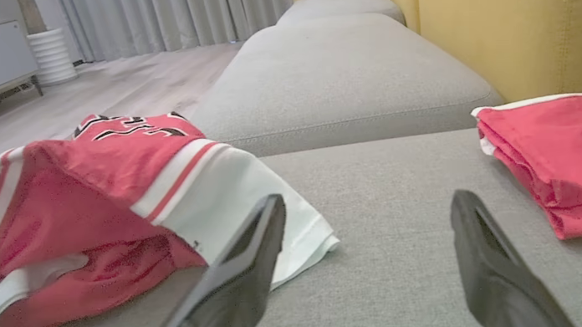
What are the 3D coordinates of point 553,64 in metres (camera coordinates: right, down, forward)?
(0.372, -0.142, 0.536)

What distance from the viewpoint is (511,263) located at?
75 mm

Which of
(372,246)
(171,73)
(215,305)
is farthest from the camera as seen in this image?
(171,73)

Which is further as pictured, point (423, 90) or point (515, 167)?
point (423, 90)

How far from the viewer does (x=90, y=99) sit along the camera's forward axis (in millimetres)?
2627

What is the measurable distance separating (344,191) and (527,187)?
5.59 inches

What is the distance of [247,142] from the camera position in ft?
2.105

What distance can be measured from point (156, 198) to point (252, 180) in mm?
62

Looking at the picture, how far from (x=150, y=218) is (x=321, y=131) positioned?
422 millimetres

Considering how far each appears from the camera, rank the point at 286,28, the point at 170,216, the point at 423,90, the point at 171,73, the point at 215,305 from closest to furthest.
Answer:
the point at 215,305 → the point at 170,216 → the point at 423,90 → the point at 286,28 → the point at 171,73

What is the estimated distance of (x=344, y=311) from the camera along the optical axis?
0.226 meters

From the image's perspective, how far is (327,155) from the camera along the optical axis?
43.6cm

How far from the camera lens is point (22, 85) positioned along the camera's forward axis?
3171 millimetres

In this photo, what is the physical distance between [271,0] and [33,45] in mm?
1734

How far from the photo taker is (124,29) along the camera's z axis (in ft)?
12.494

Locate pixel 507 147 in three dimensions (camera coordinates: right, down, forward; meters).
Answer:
(0.165, -0.012, 0.292)

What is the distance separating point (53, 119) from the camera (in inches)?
93.22

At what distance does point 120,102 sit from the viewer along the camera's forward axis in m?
2.423

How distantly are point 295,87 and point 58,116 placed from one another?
2.060m

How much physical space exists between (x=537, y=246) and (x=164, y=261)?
0.239 metres

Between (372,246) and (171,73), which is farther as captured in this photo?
(171,73)

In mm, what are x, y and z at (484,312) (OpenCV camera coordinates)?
(38, 30, 76)

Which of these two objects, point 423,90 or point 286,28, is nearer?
point 423,90
